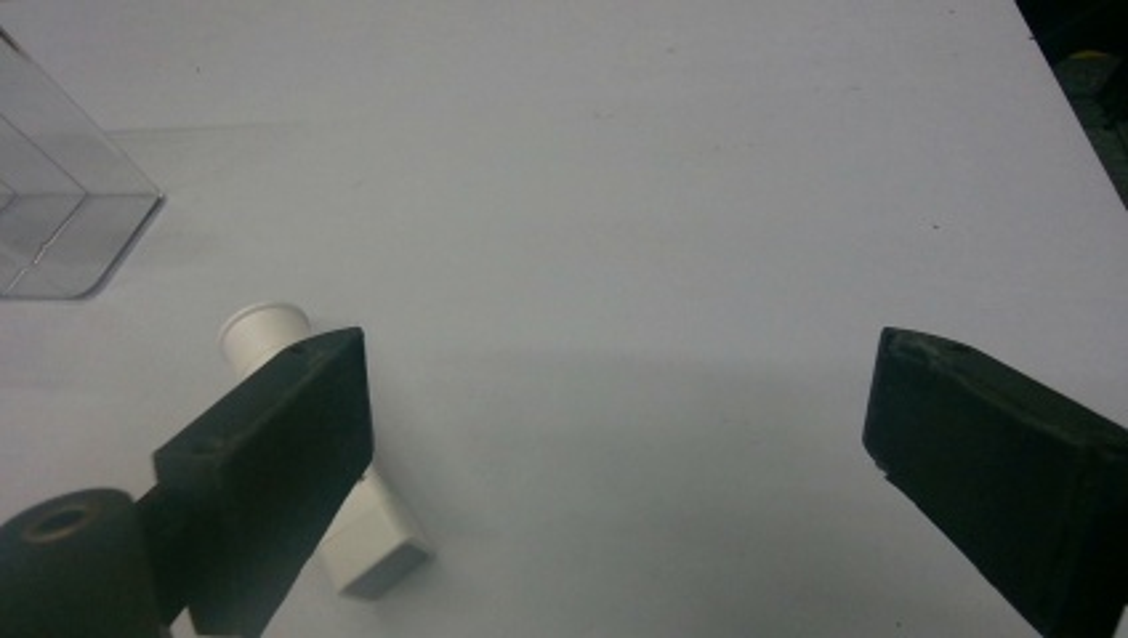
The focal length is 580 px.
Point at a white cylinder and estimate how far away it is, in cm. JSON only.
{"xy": [267, 325], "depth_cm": 16.7}
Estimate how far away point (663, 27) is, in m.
0.266
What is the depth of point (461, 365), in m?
0.179
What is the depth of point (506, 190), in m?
0.221
